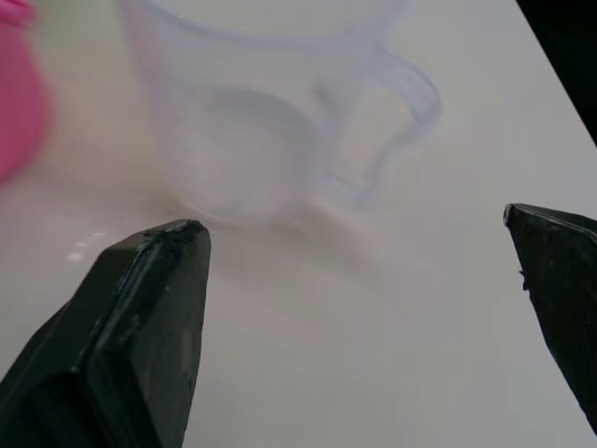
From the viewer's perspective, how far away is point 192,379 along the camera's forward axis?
8.2 centimetres

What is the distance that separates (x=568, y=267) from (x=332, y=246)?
5.44 inches

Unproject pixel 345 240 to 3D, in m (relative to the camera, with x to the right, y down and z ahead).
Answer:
(0.023, 0.008, 0.211)

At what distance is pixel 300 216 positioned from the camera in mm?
214

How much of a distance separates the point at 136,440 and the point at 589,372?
7.1cm

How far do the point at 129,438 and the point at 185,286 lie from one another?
0.081 ft

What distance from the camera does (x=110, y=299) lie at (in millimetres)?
63

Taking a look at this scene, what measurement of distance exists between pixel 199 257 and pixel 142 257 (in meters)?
0.02

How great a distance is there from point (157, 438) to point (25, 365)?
0.83 inches

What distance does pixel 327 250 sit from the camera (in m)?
0.21

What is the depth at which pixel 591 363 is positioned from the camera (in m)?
0.07

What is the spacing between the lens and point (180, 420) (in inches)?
2.92

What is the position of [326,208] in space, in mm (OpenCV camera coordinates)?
(14, -8, 217)

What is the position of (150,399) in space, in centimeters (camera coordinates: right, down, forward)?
(-2.1, 2.5, 6.4)

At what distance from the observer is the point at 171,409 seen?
2.78 inches

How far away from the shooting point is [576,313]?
7.2 cm

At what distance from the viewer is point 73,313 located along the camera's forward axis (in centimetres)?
6.2
